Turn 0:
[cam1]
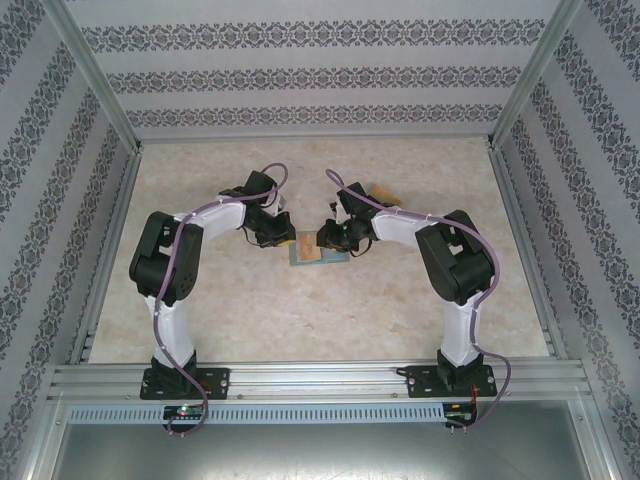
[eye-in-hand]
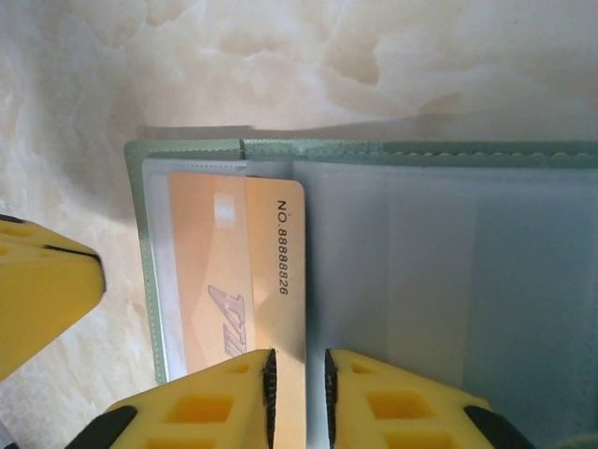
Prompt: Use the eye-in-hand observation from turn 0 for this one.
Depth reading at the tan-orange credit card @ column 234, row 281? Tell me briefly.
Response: Close to 10.2cm.

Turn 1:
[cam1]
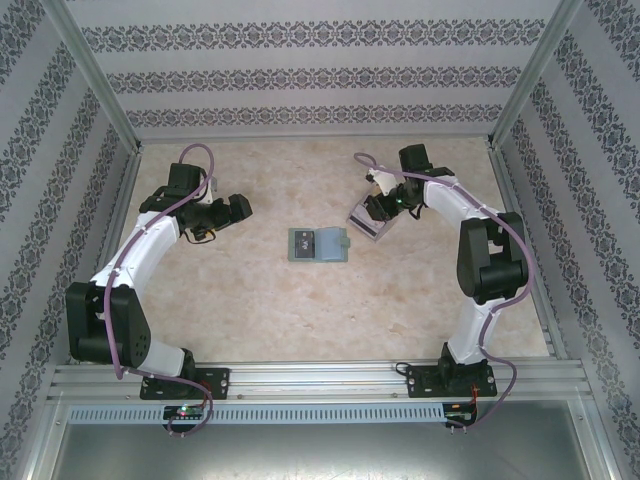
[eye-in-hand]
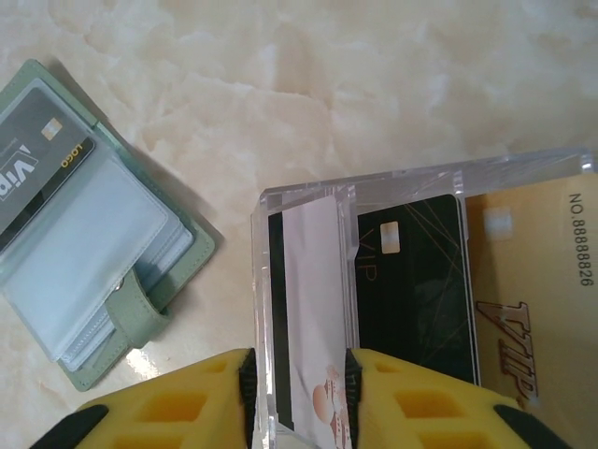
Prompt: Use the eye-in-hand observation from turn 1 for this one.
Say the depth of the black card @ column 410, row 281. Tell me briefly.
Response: Somewhere near 11.9cm.

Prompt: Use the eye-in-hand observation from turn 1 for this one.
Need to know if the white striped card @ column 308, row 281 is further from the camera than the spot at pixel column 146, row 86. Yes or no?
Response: no

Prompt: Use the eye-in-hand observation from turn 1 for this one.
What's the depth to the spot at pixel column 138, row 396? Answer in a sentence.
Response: I'd say 6.8cm.

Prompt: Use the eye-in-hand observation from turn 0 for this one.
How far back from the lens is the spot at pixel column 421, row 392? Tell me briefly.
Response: 6.9cm from the camera.

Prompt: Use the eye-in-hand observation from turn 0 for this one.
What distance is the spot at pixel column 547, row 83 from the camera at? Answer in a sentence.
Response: I'd estimate 6.3cm.

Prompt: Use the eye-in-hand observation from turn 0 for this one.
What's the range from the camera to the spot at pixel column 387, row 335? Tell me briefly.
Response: Looks like 7.7cm.

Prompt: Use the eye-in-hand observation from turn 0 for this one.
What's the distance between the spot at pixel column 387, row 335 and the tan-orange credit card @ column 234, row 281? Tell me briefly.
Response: About 4.5cm.

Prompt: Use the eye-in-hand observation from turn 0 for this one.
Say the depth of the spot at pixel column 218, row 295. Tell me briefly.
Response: About 10.8cm from the camera.

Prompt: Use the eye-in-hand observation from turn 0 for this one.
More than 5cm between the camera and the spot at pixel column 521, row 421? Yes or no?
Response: yes

